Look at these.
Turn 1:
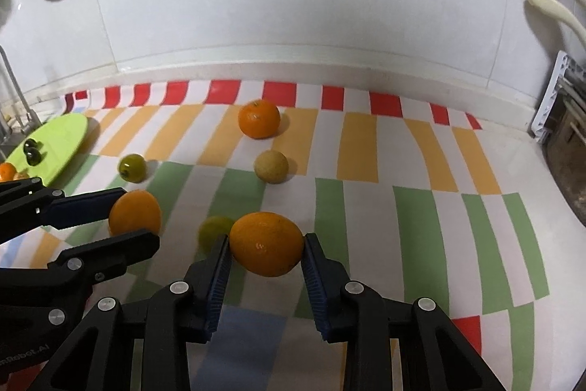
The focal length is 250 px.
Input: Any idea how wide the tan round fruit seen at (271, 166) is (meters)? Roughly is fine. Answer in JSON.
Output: {"answer_m": 0.03}
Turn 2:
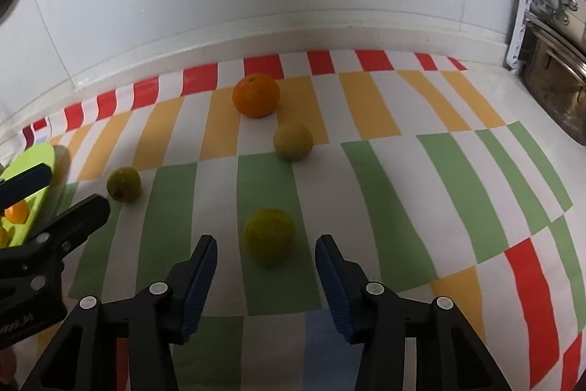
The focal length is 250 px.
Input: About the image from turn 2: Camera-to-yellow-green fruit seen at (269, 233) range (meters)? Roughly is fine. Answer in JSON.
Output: {"answer_m": 0.12}
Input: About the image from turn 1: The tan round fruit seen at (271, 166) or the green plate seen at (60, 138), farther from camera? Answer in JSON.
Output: {"answer": "green plate"}
